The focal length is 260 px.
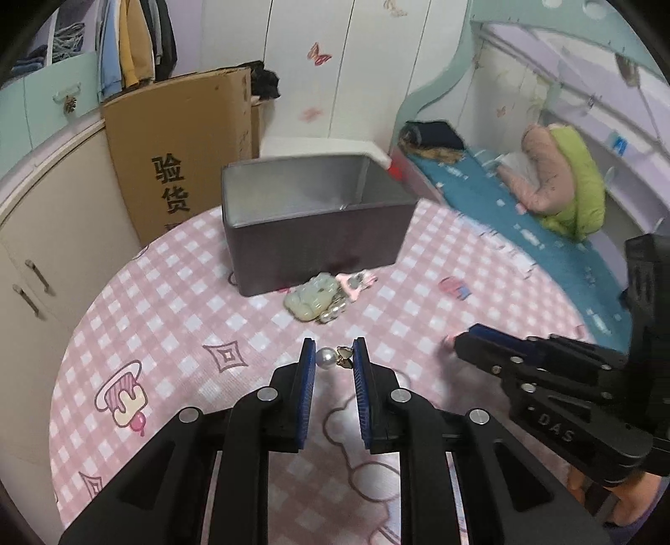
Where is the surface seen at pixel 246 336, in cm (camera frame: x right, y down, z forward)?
(-6.4, 3.9, 17.3)

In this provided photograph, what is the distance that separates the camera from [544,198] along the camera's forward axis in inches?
38.04

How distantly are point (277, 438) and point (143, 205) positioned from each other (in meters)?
0.972

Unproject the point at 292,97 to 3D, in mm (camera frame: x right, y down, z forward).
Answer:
(-239, -989, 1126)

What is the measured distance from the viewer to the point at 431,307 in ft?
0.688

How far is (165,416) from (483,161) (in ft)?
6.102

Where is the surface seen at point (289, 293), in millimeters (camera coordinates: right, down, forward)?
(-35, 9, 192)

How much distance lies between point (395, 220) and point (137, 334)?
0.729 ft

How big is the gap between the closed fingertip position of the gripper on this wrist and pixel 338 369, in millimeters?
43

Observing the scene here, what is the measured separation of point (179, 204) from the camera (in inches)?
29.15

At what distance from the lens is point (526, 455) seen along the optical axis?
0.147 ft

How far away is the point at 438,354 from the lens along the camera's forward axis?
181 mm

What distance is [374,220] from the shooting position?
0.183 metres

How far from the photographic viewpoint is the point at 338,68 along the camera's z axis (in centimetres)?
102.7

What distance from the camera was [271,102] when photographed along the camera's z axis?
112.4 cm

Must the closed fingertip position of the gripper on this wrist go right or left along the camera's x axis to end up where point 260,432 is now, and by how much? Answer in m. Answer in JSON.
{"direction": "left", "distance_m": 0.022}

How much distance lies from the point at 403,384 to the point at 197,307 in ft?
0.535

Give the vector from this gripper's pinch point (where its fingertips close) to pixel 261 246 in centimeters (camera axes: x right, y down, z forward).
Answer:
(-4.7, -5.7, 2.9)

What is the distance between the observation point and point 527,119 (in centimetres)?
124.6

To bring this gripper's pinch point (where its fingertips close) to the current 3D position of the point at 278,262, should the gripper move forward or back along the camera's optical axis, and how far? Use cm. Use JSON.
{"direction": "forward", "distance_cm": 4.6}

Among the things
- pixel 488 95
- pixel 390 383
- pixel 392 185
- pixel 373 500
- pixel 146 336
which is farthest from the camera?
pixel 488 95

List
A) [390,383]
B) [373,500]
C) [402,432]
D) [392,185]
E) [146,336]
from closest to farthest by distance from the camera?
[402,432], [390,383], [373,500], [146,336], [392,185]

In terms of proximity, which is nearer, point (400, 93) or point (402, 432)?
point (402, 432)

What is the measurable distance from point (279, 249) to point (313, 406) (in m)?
0.103

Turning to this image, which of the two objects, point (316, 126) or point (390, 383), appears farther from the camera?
point (316, 126)

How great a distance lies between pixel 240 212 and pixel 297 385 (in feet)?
0.648

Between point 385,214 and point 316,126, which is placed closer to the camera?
point 385,214
